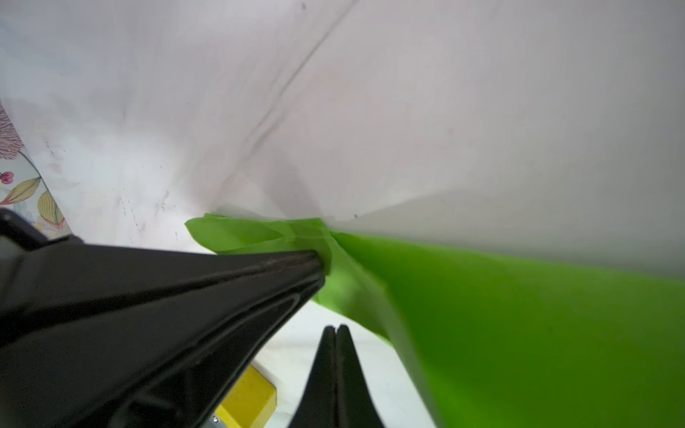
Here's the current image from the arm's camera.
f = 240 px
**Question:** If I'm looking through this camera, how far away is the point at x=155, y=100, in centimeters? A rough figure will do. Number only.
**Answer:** 12

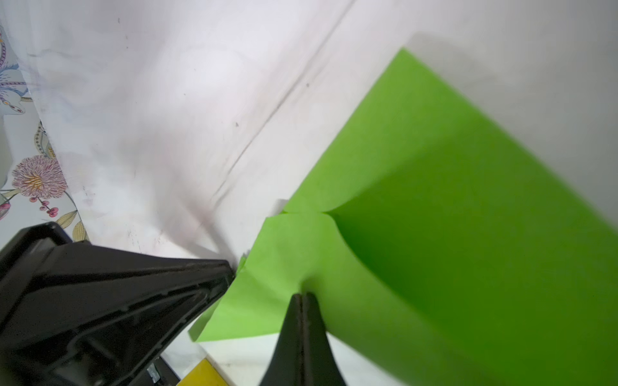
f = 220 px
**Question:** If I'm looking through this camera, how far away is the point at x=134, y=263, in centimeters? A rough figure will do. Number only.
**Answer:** 11

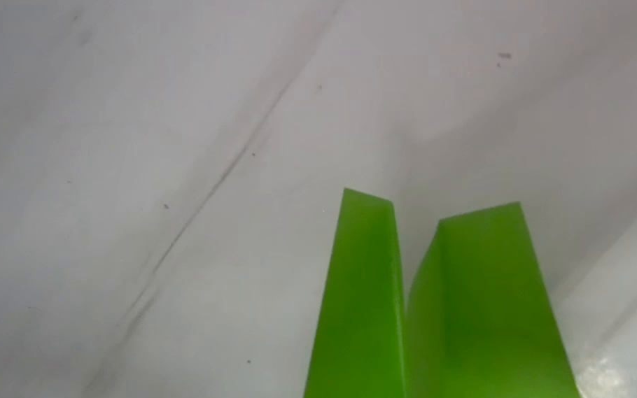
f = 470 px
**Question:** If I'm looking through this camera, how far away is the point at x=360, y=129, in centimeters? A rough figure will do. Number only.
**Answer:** 15

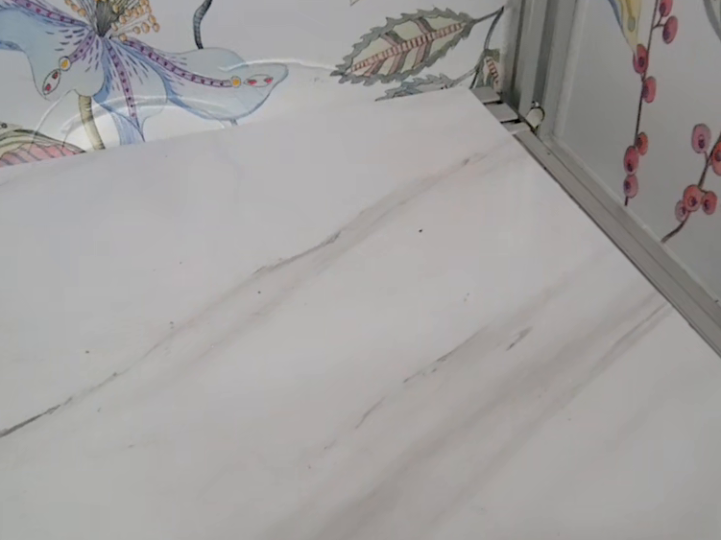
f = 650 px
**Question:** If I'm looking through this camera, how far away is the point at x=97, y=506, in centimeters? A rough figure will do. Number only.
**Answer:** 21

